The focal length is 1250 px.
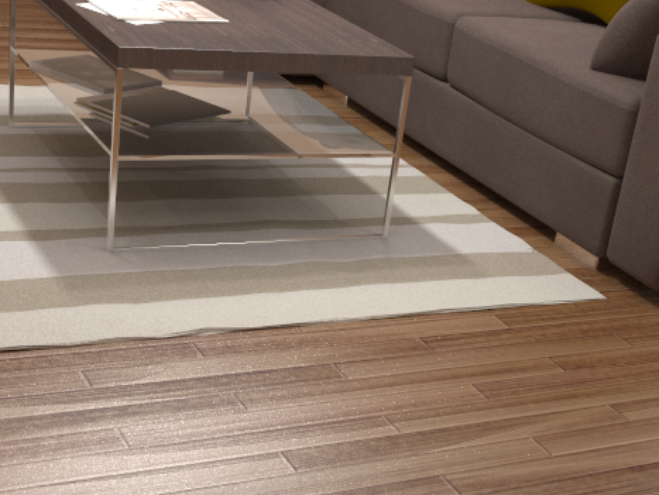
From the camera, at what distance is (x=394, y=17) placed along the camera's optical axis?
4.73 metres

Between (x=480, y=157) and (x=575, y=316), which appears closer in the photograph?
(x=575, y=316)

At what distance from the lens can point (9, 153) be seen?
13.3ft

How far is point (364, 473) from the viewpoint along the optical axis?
8.25 feet

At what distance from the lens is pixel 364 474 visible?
2508mm

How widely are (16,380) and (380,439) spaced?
782mm

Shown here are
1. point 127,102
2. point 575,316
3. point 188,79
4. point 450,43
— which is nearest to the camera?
point 575,316

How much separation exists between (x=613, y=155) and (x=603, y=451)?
1201 millimetres

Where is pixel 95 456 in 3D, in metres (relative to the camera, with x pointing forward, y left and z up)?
(2.46, 0.45, -0.41)

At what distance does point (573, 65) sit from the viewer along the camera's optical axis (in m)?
3.86

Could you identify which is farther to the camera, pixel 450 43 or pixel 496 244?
pixel 450 43

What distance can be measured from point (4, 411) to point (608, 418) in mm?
1342

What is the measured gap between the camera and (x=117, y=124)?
3284mm

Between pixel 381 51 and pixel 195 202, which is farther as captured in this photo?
pixel 195 202

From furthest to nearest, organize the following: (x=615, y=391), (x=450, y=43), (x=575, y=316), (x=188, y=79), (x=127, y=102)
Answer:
(x=450, y=43) → (x=188, y=79) → (x=127, y=102) → (x=575, y=316) → (x=615, y=391)

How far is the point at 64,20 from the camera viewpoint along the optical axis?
363 centimetres

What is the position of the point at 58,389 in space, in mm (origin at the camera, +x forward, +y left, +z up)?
(2687, 570, -303)

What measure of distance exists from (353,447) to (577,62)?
1.77 m

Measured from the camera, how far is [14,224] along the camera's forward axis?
350 cm

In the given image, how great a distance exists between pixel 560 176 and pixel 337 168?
854mm

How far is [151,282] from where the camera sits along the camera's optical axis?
3252 mm

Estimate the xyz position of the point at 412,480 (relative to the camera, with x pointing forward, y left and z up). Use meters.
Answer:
(2.51, -0.17, -0.47)

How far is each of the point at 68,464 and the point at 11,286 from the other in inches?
32.1
